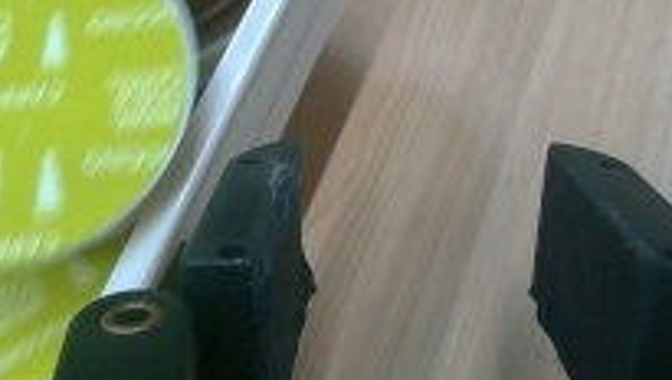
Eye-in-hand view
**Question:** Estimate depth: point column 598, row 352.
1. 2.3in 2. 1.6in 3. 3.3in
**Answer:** 3

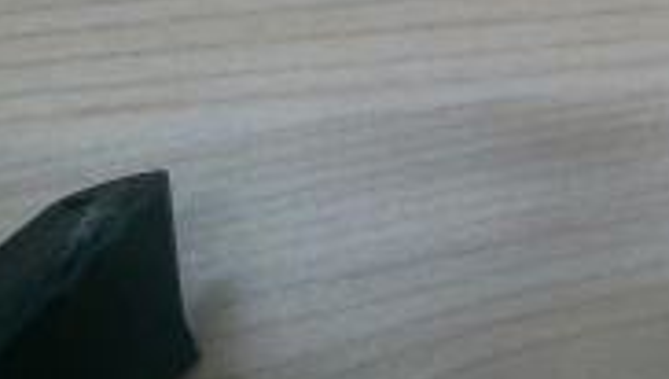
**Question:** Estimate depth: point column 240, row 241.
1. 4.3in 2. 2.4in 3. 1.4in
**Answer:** 1

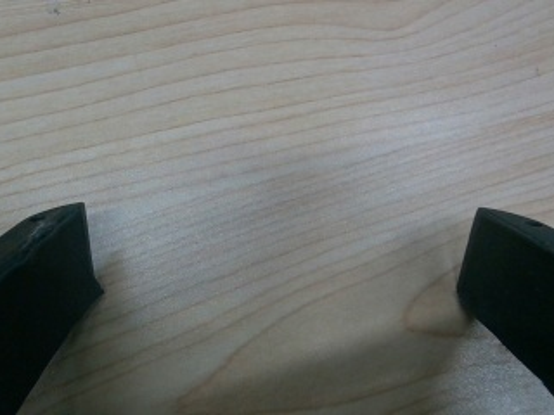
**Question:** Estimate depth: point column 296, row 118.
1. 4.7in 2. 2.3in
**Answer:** 1

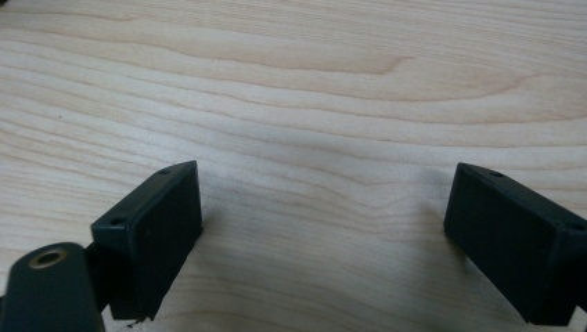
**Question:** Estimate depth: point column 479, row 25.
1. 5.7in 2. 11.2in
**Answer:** 1

